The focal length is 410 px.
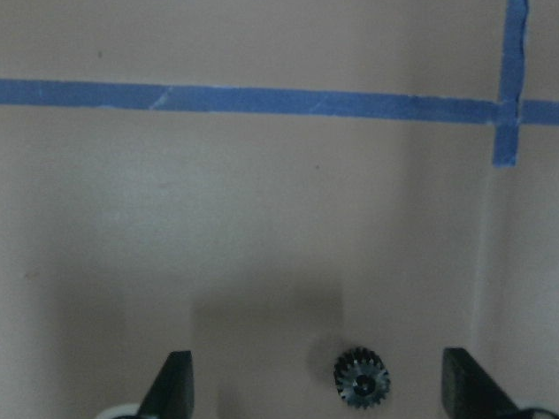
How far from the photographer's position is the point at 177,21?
0.161 meters

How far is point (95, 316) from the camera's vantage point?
0.171 metres

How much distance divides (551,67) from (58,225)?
0.687 ft

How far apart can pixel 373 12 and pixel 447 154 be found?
6.3 centimetres

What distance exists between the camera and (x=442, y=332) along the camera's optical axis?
174mm

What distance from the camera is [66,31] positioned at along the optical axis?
0.160 metres

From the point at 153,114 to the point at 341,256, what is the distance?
9.5 centimetres

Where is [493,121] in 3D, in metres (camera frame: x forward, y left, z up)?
(0.165, -0.086, 0.036)

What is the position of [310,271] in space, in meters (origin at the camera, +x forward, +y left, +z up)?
(0.170, -0.013, -0.026)

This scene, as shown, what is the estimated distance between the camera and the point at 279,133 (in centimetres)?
16.5

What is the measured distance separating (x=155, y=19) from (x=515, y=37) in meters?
0.143

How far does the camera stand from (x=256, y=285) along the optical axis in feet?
0.560

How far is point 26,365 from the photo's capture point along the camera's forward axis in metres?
0.173

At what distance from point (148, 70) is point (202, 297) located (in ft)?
0.308

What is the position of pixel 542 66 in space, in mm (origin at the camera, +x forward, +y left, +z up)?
(164, -106, 58)

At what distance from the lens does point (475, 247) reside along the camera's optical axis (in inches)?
6.70

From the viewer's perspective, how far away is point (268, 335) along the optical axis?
0.173m
